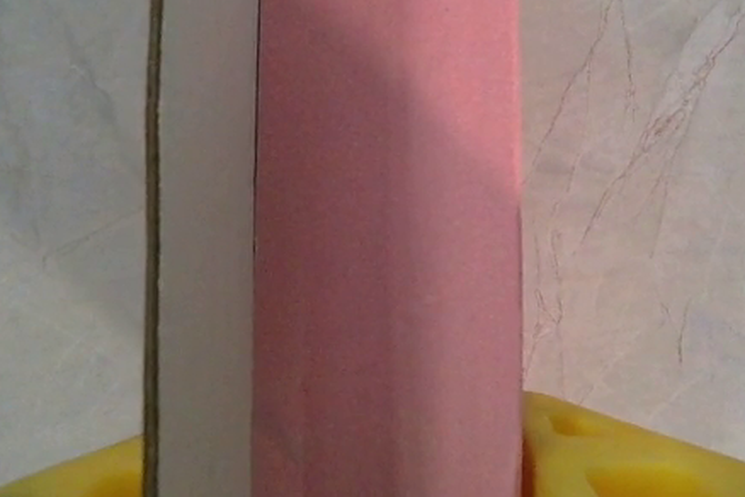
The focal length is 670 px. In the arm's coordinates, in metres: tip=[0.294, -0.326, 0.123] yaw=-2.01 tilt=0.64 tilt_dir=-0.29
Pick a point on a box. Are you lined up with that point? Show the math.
Box: pixel (380, 194)
Going straight down, the gripper lands at: (392, 432)
Offset right in the image ≈ 0.003 m
Offset up in the image ≈ 0.028 m
Image right, in the arm's axes = (cos(yaw), sin(yaw)) = (cos(-2.01), sin(-2.01)) = (-0.425, -0.905)
Image up, in the arm's axes = (-sin(yaw), cos(yaw)) = (0.905, -0.425)
Move = offset right · image right + offset up · image up = 0.003 · (-0.425, -0.905) + 0.028 · (0.905, -0.425) = (0.024, -0.015) m
New position = tip + move = (0.294, -0.326) + (0.024, -0.015) = (0.318, -0.341) m
Length of the move = √(0.024² + (-0.015)²) = 0.028 m
Lined up (within 0.02 m)? 0.028 ≥ 0.02, so no
